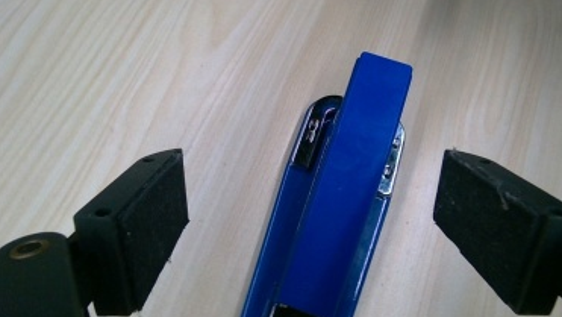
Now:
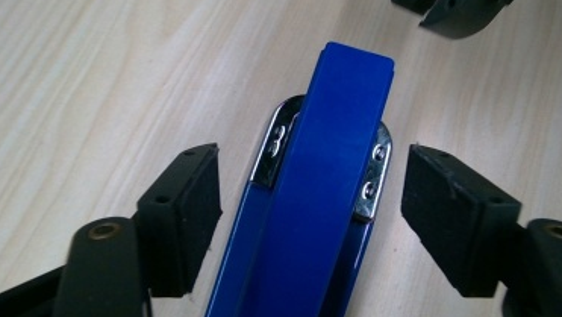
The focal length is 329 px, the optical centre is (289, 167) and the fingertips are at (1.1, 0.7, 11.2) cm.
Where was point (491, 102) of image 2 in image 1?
[484, 106]
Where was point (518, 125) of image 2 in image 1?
[507, 125]
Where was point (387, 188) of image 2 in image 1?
[401, 172]
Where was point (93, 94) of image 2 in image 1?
[154, 92]
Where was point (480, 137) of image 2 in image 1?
[476, 134]
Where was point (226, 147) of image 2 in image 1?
[267, 137]
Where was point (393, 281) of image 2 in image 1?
[405, 248]
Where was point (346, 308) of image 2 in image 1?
[365, 275]
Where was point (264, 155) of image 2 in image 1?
[302, 142]
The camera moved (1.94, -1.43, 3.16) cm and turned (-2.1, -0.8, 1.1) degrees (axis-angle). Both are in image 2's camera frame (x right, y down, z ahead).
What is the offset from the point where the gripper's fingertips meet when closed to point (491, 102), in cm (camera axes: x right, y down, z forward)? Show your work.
Match in image 1: (484, 106)
Lens distortion: small
With the camera's turn undone = (484, 106) rotated by (2.1, 0.8, -1.1) degrees = (490, 89)
Parallax in y = 89 - 102 = -13 px
Pixels from centre = 89 - 167 = -78 px
Depth = (focal length * move down - pixels from centre * move ahead) / parallax = (329 * (-1.43) - (-78) * 3.16) / (-13) = (-470.47 - (-246.48)) / (-13) = -223.99 / (-13) = 17.2 cm
Right of the camera = (x - centre x) * depth / focal length = (491 - 289) * 17.2 / 329 = 10.6 cm
Down from the camera = (y - centre y) * depth / focal length = (102 - 167) * 17.2 / 329 = -3.4 cm
From the fingertips = (right, down, depth) - fingertips = (10.6, -3.4, 17.2) - (1.1, 0.7, 11.2) = (9.5, -4.1, 6.0) cm
Between the fingers? no
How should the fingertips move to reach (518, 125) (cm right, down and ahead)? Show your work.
Match in image 1: (507, 125)
Lens distortion: small
With the camera's turn undone = (507, 125) rotated by (2.1, 0.8, -1.1) degrees = (514, 108)
Parallax in y = 108 - 125 = -17 px
Pixels from centre = 108 - 167 = -59 px
Depth = (focal length * move down - pixels from centre * move ahead) / parallax = (329 * (-1.43) - (-59) * 3.16) / (-17) = (-470.47 - (-186.44)) / (-17) = -284.03 / (-17) = 16.7 cm
Right of the camera ≈ 11.8 cm
Down from the camera ≈ -2.2 cm
From the fingertips = (right, down, depth) - fingertips = (11.8, -2.2, 16.7) - (1.1, 0.7, 11.2) = (10.7, -2.9, 5.5) cm
Between the fingers? no
